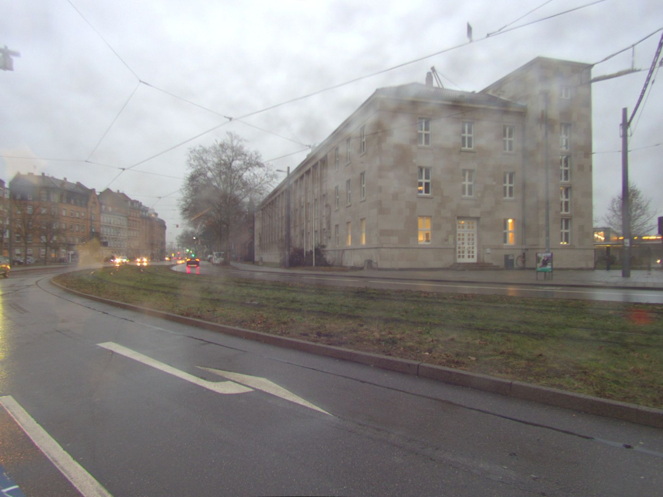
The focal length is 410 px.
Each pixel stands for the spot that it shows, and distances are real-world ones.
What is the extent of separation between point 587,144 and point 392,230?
16.9 m

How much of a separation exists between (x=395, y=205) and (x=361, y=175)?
455 cm

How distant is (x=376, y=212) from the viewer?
29.6 m

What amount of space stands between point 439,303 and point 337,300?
9.71 feet

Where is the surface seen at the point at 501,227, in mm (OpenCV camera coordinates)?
(12878, -1523, 32323)

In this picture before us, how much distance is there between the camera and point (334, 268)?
1314 inches

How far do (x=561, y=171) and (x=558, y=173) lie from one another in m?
0.78

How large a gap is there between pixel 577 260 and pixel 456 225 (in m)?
9.62

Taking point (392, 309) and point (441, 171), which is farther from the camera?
point (441, 171)

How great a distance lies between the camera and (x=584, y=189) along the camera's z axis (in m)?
32.8

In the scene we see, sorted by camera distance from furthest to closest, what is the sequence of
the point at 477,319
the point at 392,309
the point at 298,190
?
1. the point at 298,190
2. the point at 392,309
3. the point at 477,319

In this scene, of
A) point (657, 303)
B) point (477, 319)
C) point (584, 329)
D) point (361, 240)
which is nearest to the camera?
point (584, 329)

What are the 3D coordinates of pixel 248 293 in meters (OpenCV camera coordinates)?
(-2.98, 1.58, 14.74)

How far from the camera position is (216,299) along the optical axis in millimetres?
13085

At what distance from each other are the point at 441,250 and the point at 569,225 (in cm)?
1045

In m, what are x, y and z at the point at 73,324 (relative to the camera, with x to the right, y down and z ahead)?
(-5.53, 1.58, 8.52)

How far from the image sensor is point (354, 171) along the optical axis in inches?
1335

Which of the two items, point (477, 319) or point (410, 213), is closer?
point (477, 319)

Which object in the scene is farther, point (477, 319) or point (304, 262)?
point (304, 262)

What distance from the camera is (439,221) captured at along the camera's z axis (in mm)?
30761

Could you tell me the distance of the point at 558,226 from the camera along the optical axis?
105 ft

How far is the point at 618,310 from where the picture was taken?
1038cm

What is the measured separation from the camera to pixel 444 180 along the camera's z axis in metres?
30.9
